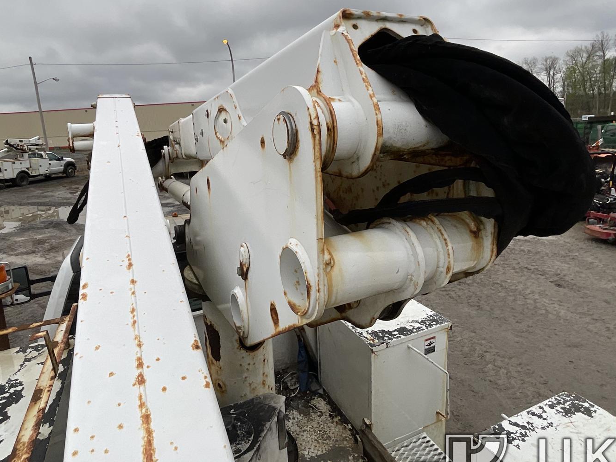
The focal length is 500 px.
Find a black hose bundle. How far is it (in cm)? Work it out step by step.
Location: (495, 128)
Edges: (380, 32), (584, 214)
Apparent span = √((584 − 380)² + (214 − 32)²) = 273 px
Actual span ≈ 76.1 cm
Distance = focal length × actual span ÷ apparent span = 500 × 76.1 ÷ 273 = 139.4 cm
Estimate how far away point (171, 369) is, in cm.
125.9
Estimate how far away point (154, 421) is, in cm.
115.3
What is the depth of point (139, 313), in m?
1.404
